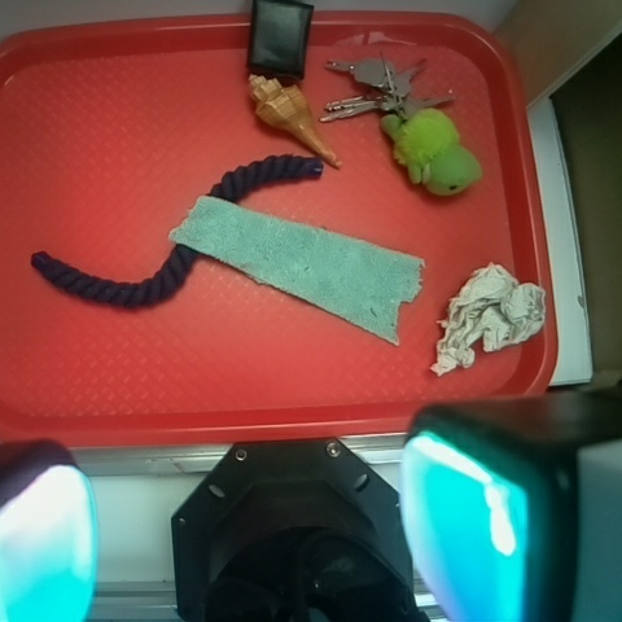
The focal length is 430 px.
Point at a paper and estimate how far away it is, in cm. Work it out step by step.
Location: (490, 316)
Endpoints: (443, 332), (541, 286)
Apparent span = √((541 - 443)² + (332 - 286)²) = 108 px
Actual span ≈ 6.6 cm
Distance from the camera = focal length · actual span / apparent span = 430 · 6.6 / 108 = 26.3 cm
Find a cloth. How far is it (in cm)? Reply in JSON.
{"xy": [306, 262], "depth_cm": 29.0}
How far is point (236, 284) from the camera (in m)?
0.294
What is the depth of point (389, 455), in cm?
28.2
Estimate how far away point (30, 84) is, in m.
0.307
